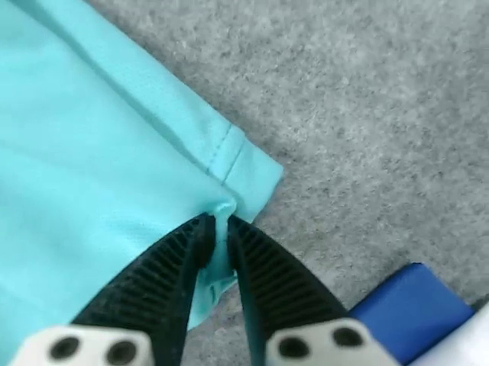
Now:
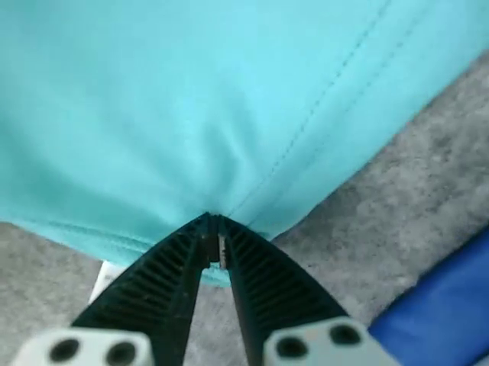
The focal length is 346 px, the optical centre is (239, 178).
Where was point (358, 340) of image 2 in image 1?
on the gripper
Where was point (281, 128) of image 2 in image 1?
hidden
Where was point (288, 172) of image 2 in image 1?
hidden
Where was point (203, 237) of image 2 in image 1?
on the gripper
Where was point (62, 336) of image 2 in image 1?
on the gripper
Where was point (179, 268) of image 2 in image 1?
on the gripper
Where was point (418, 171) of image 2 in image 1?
hidden
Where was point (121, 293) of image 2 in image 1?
on the gripper
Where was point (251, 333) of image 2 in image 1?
on the gripper
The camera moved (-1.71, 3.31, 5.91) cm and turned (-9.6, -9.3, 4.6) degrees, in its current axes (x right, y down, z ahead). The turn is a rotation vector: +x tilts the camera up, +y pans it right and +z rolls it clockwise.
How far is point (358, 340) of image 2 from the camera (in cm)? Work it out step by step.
Match in image 1: it moves with the camera, so can't triangulate
Depth by eye ≈ 7.7 cm
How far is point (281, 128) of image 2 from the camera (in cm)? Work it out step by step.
Match in image 1: hidden, so can't triangulate
Depth by eye ≈ 11.1 cm
